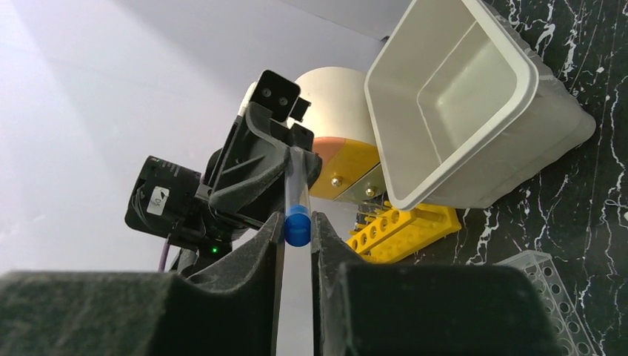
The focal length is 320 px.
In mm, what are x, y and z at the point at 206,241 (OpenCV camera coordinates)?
(-109, 61, 325)

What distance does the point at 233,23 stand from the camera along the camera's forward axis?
0.762 meters

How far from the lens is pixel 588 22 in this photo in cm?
37.4

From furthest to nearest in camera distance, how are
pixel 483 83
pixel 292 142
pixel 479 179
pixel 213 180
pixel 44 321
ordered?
pixel 483 83 → pixel 479 179 → pixel 213 180 → pixel 292 142 → pixel 44 321

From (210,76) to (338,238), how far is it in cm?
73.2

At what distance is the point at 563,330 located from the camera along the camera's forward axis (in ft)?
1.064

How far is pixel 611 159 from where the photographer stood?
0.324 metres

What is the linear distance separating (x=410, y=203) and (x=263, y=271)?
0.325 meters

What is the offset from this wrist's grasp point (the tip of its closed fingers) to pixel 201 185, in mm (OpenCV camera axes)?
(-91, -14, 132)

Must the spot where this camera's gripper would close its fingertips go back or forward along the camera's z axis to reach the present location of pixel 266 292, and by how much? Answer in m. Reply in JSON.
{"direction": "back", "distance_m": 0.070}

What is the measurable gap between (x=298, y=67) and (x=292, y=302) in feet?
1.948

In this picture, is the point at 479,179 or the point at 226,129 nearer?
the point at 479,179

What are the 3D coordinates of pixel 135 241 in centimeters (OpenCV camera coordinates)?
(-38.4, 12.9, 68.5)

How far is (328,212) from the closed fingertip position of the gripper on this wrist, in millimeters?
683

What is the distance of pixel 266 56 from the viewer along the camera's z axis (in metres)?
0.789

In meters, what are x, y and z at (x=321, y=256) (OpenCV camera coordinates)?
(0.002, 0.021, 0.091)

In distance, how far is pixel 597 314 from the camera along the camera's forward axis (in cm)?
30.8

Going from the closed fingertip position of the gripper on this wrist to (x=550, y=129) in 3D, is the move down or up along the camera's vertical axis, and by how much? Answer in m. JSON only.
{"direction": "up", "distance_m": 0.069}

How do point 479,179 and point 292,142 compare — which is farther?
point 479,179

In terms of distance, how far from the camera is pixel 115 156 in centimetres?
67.2

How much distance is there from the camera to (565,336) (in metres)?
0.323

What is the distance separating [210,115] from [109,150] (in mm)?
221

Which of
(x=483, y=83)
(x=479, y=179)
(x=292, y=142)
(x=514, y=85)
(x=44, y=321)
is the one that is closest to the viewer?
(x=44, y=321)

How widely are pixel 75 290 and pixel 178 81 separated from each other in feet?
2.552

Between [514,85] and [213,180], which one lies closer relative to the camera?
[213,180]

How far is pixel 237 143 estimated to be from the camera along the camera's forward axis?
25.6 centimetres

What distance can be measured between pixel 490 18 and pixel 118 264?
76.8 centimetres
